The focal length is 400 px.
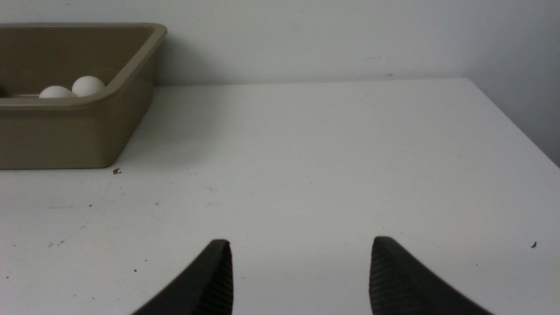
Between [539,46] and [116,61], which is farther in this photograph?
[539,46]

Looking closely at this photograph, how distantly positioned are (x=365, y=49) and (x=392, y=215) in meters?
0.302

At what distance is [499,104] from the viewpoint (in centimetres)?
63.5

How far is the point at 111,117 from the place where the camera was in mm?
375

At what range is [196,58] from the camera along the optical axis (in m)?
0.566

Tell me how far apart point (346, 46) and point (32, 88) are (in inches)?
17.14

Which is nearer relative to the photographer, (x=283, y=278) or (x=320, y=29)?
(x=283, y=278)

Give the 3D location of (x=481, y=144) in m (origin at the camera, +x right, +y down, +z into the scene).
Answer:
(0.218, -0.023, 0.451)

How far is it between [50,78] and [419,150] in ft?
1.588

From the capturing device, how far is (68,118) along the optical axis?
354 mm

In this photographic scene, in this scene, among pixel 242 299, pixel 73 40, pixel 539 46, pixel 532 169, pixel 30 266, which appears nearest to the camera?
pixel 242 299

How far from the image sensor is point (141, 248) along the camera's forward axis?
0.324 meters

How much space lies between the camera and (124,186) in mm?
390

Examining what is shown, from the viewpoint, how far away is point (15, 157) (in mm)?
396

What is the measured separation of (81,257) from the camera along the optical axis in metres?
0.316

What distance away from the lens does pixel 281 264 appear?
30.9cm

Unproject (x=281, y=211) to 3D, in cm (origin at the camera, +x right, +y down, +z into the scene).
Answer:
(-0.6, 4.3, 35.8)

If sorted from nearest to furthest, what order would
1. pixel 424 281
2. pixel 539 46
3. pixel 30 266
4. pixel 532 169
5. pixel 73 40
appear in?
pixel 424 281, pixel 30 266, pixel 532 169, pixel 73 40, pixel 539 46

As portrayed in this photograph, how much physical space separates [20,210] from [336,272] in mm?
289

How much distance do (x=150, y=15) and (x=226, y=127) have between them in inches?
7.59

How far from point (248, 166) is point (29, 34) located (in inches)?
13.66

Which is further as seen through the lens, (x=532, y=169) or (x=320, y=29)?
(x=320, y=29)

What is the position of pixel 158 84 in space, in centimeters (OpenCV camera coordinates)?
(-19.1, -11.8, 58.4)
